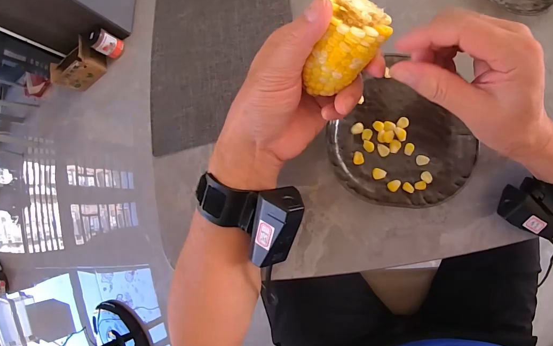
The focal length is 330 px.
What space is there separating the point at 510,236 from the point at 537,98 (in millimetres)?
168

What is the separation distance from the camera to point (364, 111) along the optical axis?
1.028 feet

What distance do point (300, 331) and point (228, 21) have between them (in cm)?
48.0

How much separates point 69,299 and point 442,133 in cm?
338.7

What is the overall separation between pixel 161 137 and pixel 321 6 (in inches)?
10.86

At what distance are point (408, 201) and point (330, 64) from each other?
15.4cm

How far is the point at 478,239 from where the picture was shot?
10.72 inches

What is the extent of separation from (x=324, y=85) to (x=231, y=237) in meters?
0.15

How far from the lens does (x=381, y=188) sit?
0.30 metres

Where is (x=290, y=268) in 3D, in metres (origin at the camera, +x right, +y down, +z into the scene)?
(0.013, 0.099, 0.335)

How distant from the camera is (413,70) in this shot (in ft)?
0.61

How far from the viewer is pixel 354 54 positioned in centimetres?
20.1

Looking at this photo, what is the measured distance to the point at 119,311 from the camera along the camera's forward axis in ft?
4.74

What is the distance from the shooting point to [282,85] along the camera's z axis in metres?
0.22

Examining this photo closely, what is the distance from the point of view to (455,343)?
0.39 meters

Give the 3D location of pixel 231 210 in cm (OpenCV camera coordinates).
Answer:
(-3.8, 3.0, 27.0)

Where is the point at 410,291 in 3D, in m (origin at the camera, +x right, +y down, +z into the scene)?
(0.240, 0.224, 0.545)

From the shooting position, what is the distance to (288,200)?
0.25 metres
